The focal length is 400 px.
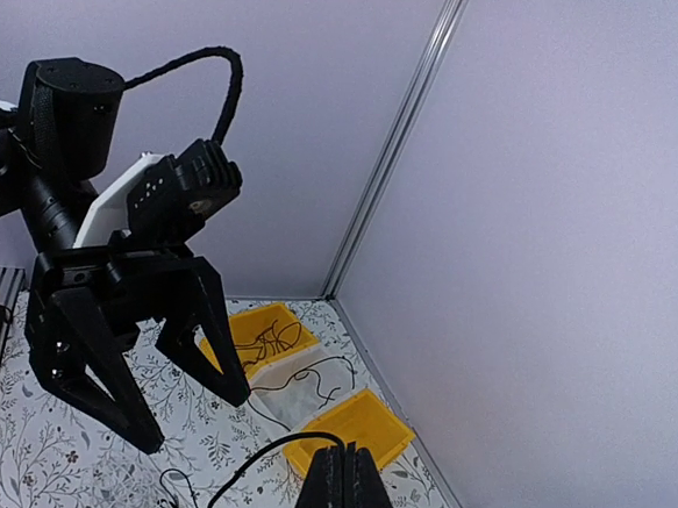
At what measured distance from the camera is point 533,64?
0.542 metres

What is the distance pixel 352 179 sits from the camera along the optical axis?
2.805 ft

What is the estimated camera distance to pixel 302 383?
70.7cm

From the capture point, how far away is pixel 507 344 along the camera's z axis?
1.862ft

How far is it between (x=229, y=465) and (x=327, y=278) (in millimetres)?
559

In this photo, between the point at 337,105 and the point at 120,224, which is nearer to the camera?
the point at 120,224

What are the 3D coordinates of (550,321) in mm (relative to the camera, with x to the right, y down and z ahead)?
(303, 96, 507)

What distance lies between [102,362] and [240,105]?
0.606m

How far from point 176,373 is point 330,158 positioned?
512mm

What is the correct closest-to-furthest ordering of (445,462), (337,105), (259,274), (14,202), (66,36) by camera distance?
(14,202) → (66,36) → (445,462) → (337,105) → (259,274)

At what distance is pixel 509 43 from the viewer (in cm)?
57.8

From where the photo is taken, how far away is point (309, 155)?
0.779m

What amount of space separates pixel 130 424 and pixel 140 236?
0.087 metres

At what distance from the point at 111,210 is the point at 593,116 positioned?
576 mm

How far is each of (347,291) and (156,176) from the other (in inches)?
32.51

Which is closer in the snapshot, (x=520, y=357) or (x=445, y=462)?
(x=520, y=357)

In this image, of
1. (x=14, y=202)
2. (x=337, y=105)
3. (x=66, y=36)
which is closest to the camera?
(x=14, y=202)

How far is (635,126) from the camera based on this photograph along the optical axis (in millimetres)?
402

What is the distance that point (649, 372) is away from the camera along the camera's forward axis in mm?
369

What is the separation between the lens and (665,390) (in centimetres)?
34.6

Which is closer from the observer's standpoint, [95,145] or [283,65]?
[95,145]

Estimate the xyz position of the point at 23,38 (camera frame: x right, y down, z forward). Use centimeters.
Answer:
(-50.0, -34.5, 42.6)

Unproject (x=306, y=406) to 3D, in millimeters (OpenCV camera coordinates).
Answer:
(-58, 269, 665)
